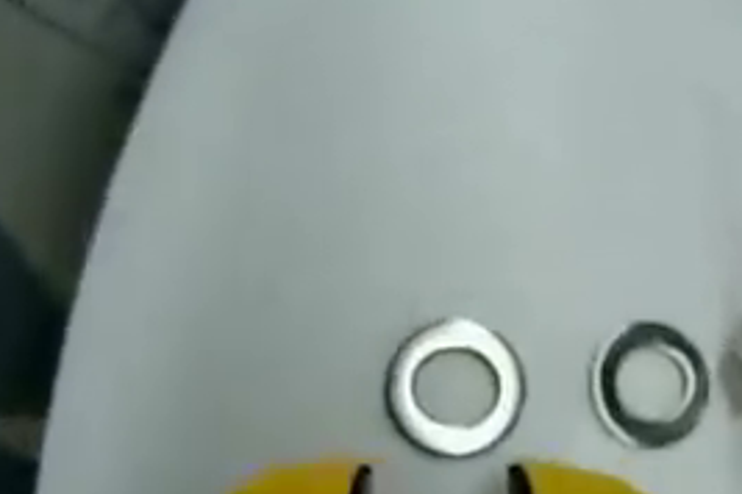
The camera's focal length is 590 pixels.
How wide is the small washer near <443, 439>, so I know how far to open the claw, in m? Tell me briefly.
The small washer near <443, 439>: about 0.035 meters.
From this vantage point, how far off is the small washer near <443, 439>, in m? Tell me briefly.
The camera is 0.139 meters from the small washer near <443, 439>.
